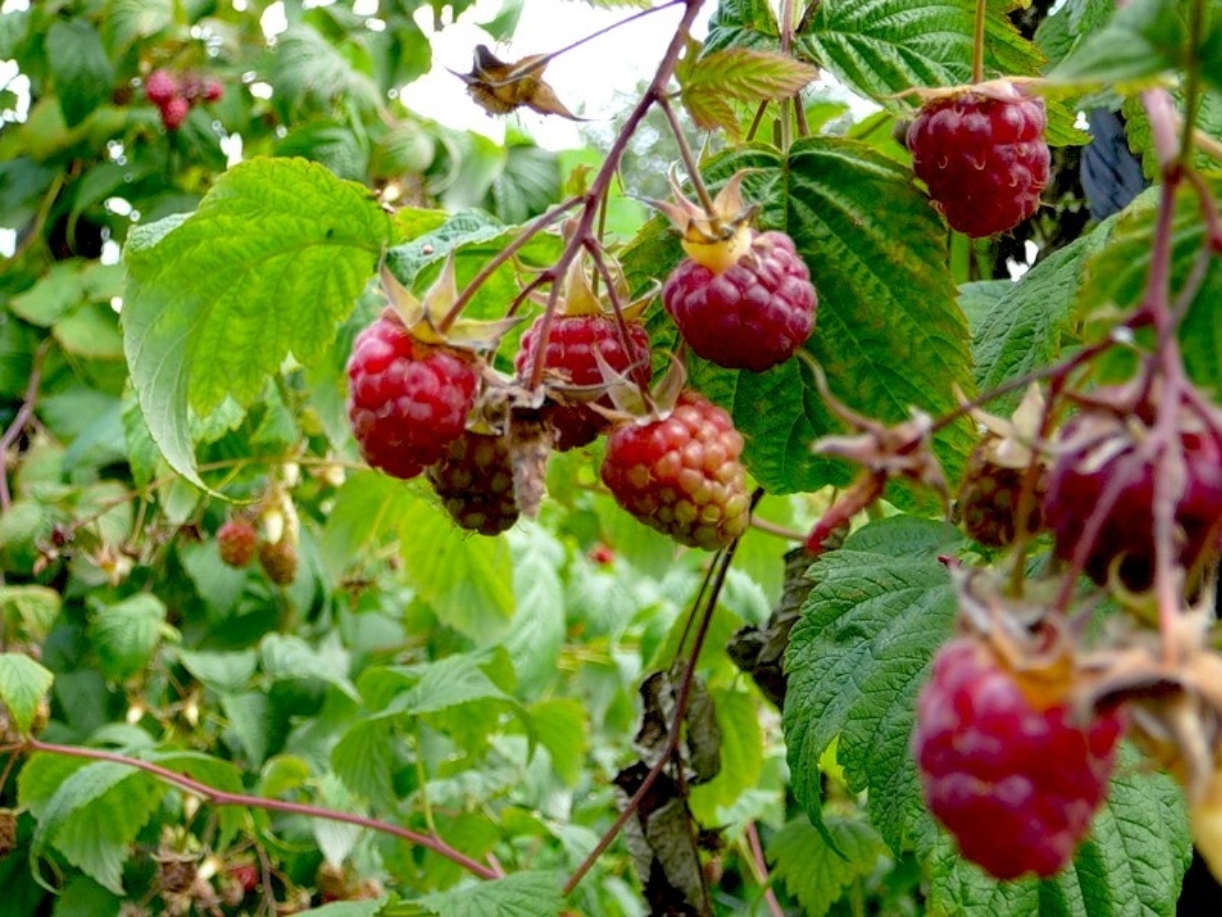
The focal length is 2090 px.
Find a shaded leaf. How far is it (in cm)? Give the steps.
Location: (868, 667)
Edges: (816, 826), (892, 517)
Span in the image = √((892 − 816)² + (826 − 517)²) = 318 px
Physical span ≈ 4.7 cm
Depth = focal length × physical span / span in the image = 2090 × 4.7 / 318 = 30.9 cm
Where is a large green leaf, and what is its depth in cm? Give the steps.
Location: (857, 306)
Edges: (842, 480), (845, 141)
Span in the image = √((845 − 842)² + (480 − 141)²) = 339 px
Physical span ≈ 4.9 cm
Depth = focal length × physical span / span in the image = 2090 × 4.9 / 339 = 30.2 cm
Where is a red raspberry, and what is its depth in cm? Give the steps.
Location: (1008, 766)
Edges: (935, 659), (1070, 858)
Span in the image = √((1070 − 935)² + (858 − 659)²) = 240 px
Physical span ≈ 2.1 cm
Depth = focal length × physical span / span in the image = 2090 × 2.1 / 240 = 18.3 cm
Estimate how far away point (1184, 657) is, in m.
0.182
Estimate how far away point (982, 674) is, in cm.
18.7
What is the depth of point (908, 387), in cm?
30.0
